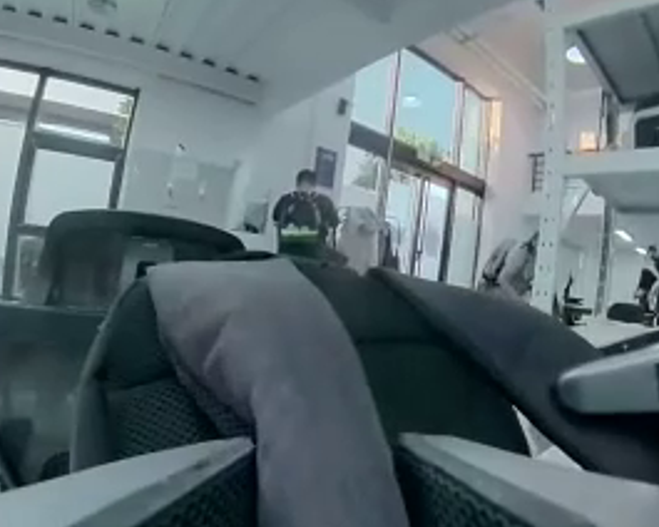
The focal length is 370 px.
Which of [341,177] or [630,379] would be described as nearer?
[630,379]

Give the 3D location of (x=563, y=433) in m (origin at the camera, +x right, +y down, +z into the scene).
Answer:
(0.126, 0.092, 0.174)

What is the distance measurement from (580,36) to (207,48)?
3.297 metres

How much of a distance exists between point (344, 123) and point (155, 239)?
454.6 centimetres

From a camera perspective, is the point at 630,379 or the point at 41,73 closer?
the point at 630,379

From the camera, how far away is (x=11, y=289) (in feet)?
9.791

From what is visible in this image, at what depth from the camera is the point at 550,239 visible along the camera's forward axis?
85.8 centimetres

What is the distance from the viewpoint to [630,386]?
0.475 ft

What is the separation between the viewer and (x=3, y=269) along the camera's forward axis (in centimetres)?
292.0

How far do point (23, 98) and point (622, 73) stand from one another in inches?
175.08

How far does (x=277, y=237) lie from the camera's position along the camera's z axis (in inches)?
137.98

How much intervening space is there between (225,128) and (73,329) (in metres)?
3.822

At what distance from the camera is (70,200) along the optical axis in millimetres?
3238

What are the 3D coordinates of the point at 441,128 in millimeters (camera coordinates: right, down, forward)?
(1943, -2353, 6151)

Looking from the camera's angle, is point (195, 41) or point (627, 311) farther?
point (195, 41)

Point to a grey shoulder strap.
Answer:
(317, 451)

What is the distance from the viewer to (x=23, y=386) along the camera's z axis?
0.402m

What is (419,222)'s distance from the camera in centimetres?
599.7
